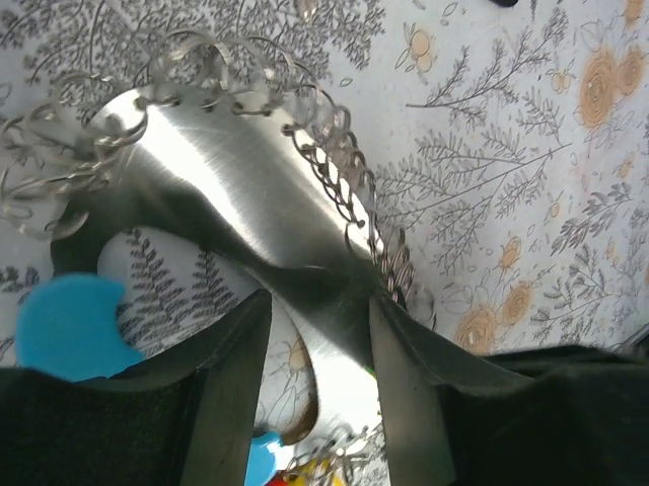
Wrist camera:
Operator: Give me the range from the camera to point (335, 184).
(A) 15 cm (B) 27 cm
Robot: A
Operator: which of point (199, 407) and point (127, 199) does the camera see from farther away
(A) point (199, 407) (B) point (127, 199)
Robot: B
Operator: Let me know whether point (19, 351) is farther from the camera than 20 cm.
(A) Yes (B) No
Robot: B
Operator: i need the depth for point (113, 416)
(A) 5 cm (B) 13 cm (C) 8 cm
Robot: A
